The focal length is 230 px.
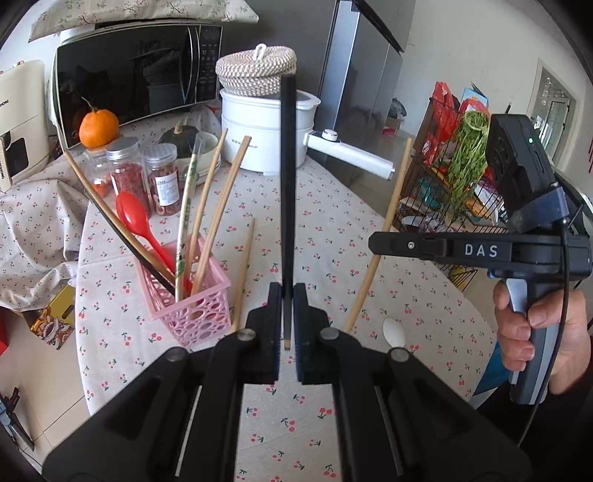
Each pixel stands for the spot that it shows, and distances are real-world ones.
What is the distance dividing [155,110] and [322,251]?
0.527 metres

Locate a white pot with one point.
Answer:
(267, 137)

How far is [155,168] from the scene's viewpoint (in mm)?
308

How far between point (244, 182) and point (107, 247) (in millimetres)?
312

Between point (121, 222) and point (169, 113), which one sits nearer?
point (121, 222)

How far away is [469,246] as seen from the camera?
9.0cm

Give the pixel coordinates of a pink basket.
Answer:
(187,293)

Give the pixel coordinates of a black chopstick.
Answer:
[287, 178]

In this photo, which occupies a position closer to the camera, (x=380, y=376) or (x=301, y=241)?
(x=380, y=376)

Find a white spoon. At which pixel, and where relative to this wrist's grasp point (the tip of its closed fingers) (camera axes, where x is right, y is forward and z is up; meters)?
[394, 332], offset (0.150, 0.140, -0.104)

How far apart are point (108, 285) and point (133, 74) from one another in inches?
17.84

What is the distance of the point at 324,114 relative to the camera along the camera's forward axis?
1.977ft

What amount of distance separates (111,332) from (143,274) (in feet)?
0.427

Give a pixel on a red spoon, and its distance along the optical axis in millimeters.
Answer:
[135, 219], 174 millimeters

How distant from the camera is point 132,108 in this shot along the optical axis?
38.8cm

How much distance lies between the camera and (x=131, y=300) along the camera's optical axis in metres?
0.248

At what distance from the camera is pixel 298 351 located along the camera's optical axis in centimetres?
7.4

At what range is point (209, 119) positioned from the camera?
644mm

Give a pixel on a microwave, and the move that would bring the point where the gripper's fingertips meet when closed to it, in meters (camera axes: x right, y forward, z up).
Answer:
(137, 78), offset (-0.343, 0.219, 0.391)

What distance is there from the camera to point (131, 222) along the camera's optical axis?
0.564ft

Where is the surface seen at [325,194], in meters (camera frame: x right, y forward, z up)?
(0.086, 0.497, 0.084)

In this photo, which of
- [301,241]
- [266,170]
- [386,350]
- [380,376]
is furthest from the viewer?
[266,170]

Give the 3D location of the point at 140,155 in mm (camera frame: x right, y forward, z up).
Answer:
(-229, 289, 122)
